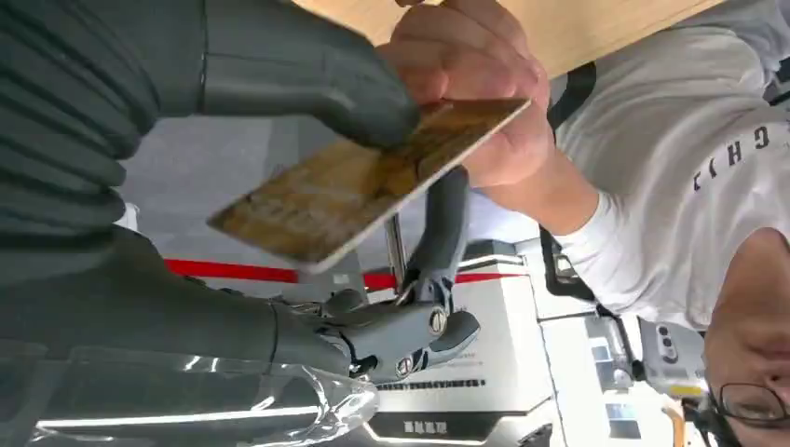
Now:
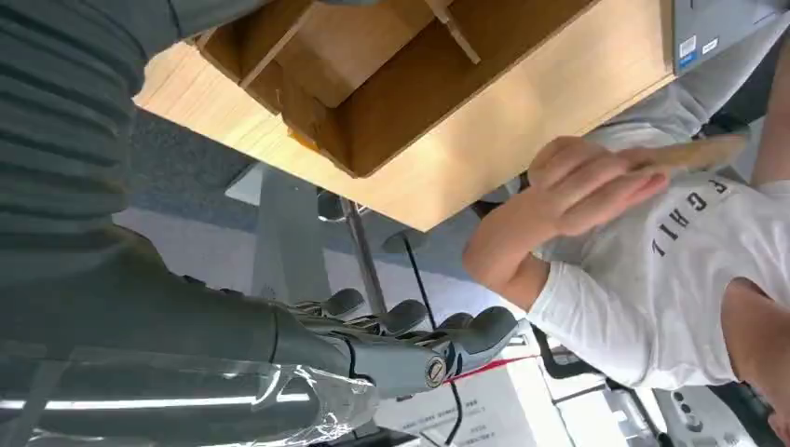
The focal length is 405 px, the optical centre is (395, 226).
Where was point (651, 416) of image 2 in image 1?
[631, 343]
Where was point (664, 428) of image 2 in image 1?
[640, 356]
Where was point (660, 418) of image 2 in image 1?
[638, 345]
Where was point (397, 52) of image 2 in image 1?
out of view
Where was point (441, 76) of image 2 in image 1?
out of view
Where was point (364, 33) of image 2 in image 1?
out of view
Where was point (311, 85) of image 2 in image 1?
out of view
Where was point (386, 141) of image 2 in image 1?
out of view
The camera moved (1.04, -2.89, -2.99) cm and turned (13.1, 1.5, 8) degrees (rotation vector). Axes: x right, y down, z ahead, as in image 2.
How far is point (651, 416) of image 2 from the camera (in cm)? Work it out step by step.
In image 1: (631, 343)
Lens distortion: small
Without the rotation = (631, 343) rotated by (-13.1, -1.5, -8) degrees = (659, 412)
Disparity in x = 659 - 651 = 8 px, too small to triangulate
Estimated depth ≈ 154.7 cm
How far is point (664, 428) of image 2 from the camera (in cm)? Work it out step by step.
In image 1: (640, 356)
Lens distortion: small
Without the rotation = (640, 356) rotated by (-13.1, -1.5, -8) degrees = (672, 425)
Disparity in x = 672 - 664 = 8 px, too small to triangulate
Estimated depth ≈ 145.4 cm
